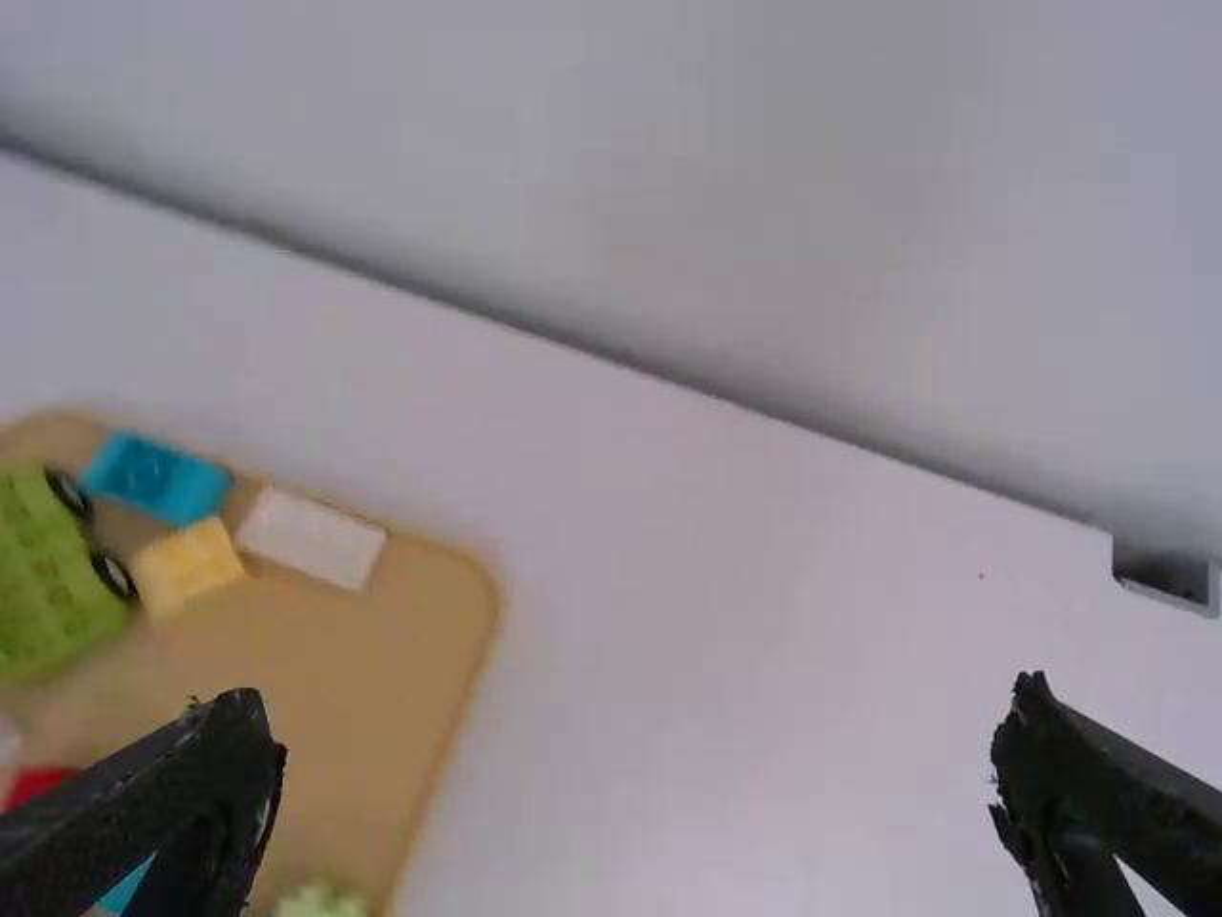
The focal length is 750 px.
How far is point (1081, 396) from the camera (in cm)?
37.7
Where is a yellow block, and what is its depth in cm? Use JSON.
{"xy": [188, 566], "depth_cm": 34.0}
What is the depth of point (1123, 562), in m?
0.473
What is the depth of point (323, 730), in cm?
34.1
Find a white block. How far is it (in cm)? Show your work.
Location: (310, 537)
Edges: (245, 515), (374, 562)
Size in pixels = √((374 − 245)² + (562 − 515)²) = 137 px
True size ≈ 6.6 cm
Distance = focal length × true size / size in pixels = 750 × 6.6 / 137 = 36.1 cm
